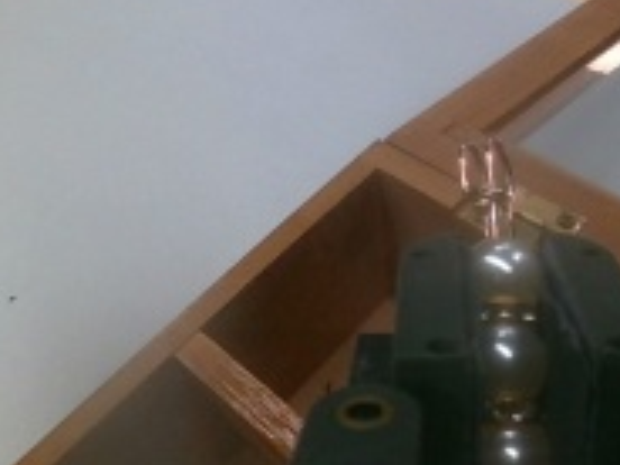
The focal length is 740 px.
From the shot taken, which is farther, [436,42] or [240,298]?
[436,42]

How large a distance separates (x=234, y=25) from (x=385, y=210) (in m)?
0.164

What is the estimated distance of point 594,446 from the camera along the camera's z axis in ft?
0.228

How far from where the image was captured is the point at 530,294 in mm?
88

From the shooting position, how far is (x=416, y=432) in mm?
65

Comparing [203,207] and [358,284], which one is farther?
[203,207]

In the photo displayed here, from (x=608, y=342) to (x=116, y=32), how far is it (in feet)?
1.000

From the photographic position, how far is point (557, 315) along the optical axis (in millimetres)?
81

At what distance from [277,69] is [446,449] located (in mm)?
237

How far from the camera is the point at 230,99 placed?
0.946 ft

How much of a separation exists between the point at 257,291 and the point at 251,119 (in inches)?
4.89

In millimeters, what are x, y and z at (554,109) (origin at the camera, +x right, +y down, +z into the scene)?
(66, -33, 190)

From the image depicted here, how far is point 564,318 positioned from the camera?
0.080 m

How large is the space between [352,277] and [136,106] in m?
0.146

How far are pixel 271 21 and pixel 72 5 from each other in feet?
0.339

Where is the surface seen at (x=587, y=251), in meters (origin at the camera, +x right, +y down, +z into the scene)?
(0.036, 0.002, 0.091)

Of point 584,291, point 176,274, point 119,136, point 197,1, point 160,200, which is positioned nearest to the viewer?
point 584,291

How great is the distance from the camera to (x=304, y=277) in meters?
0.176

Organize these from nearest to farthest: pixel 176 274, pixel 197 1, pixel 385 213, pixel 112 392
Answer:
pixel 112 392
pixel 385 213
pixel 176 274
pixel 197 1

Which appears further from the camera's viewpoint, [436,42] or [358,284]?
[436,42]

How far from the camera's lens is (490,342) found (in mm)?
87

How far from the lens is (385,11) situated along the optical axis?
29.7 centimetres

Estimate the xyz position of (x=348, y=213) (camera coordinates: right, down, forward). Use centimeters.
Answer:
(1.0, -0.4, 17.7)
